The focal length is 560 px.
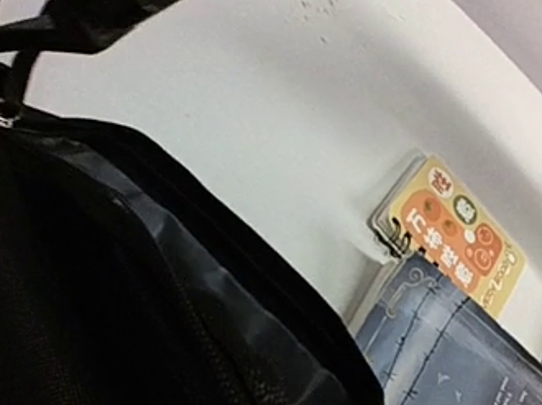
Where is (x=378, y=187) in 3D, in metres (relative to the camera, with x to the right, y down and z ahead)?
(0.068, -0.010, 0.352)

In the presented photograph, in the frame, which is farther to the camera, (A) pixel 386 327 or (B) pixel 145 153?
(A) pixel 386 327

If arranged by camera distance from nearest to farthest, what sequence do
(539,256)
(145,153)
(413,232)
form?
1. (145,153)
2. (413,232)
3. (539,256)

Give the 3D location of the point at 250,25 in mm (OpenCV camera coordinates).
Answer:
(-14, -119, 364)

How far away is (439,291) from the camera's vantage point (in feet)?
0.987

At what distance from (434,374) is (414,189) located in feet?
0.399

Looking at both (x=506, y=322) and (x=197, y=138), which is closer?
(x=197, y=138)

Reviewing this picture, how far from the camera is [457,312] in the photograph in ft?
0.986

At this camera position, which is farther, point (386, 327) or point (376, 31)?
point (376, 31)

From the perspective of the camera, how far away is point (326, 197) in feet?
1.089

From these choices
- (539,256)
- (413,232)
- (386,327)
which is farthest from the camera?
(539,256)

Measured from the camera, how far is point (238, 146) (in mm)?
321

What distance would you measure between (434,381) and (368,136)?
164 millimetres

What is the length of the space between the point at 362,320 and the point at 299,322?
0.095 meters

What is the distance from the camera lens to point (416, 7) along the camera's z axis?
1.486 ft

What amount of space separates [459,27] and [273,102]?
0.229m

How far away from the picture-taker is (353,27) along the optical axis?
40.6 cm

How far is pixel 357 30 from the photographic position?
40.6cm

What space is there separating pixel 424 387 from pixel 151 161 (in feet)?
0.609

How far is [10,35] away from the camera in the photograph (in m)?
0.182

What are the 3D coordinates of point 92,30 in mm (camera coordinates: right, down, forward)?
(-53, -52, 156)

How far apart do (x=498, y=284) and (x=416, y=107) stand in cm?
14.0

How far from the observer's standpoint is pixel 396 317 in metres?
0.293
